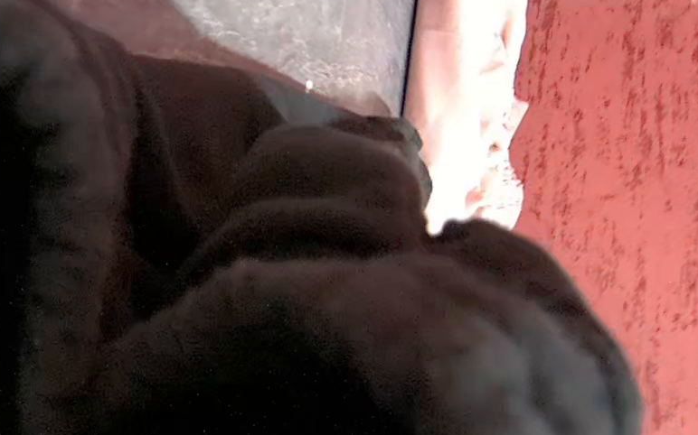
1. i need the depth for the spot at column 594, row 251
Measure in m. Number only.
0.785
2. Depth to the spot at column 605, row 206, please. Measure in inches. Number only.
31.1
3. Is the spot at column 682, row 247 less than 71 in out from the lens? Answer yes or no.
yes
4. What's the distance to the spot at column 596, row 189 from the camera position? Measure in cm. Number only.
79.4
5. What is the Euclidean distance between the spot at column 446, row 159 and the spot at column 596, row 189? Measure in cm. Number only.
34.7
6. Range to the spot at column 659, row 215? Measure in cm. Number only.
77.8
